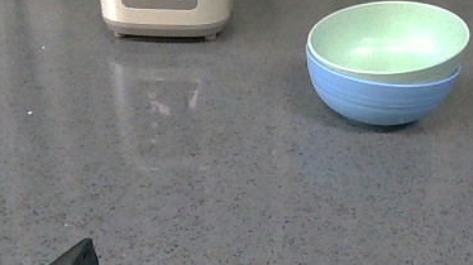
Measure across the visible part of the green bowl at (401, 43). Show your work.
Real size ≈ 13.2 cm
Opposite edges: (307, 42), (467, 42)
Apparent size = 467 - 307 = 160 px
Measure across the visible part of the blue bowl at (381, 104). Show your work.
Real size ≈ 10.9 cm
Opposite edges: (312, 83), (443, 99)
Apparent size = √((443 - 312)² + (99 - 83)²) = 132 px
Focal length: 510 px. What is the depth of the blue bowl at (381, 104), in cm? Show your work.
Depth = focal length × real size / apparent size = 510 × 10.9 / 132 = 42.1 cm
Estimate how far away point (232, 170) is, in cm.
37.8
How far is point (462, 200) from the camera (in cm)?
36.0
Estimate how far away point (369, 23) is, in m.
0.48
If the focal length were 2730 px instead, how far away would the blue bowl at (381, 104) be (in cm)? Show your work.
Depth = focal length × real size / apparent size = 2730 × 10.9 / 132 = 225.4 cm
